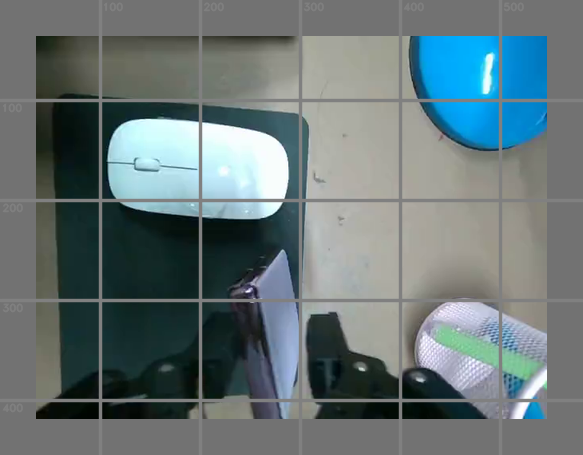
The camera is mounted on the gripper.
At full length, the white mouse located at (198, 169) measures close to 11.0 cm.
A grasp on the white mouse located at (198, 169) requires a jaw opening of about 5.7 cm.
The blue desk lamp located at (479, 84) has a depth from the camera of 22.8 cm.
